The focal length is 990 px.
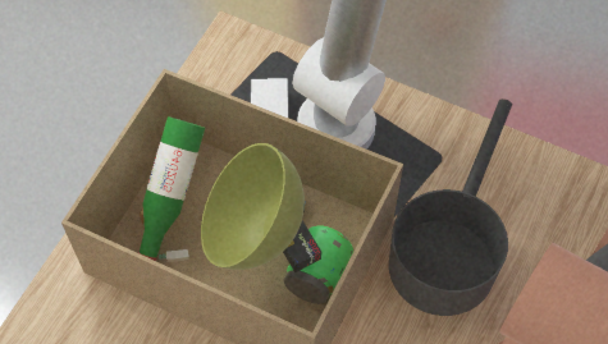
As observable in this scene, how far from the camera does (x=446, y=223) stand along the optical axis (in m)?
1.584

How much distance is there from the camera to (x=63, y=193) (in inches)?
102.30

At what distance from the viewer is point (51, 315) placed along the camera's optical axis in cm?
150.3

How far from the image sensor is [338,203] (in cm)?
160.2

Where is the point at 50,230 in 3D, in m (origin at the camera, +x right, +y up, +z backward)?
(-0.660, -0.153, -2.542)

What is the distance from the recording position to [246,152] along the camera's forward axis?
142.9 cm

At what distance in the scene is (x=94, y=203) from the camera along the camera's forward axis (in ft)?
4.797

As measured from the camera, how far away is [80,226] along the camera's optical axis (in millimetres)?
1391

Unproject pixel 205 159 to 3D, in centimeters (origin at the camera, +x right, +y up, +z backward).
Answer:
(-16.4, 2.1, -164.4)

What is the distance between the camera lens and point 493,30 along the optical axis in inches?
113.27

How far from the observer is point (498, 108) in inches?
61.24

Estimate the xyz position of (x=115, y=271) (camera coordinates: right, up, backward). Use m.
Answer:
(-0.282, -0.149, -1.463)
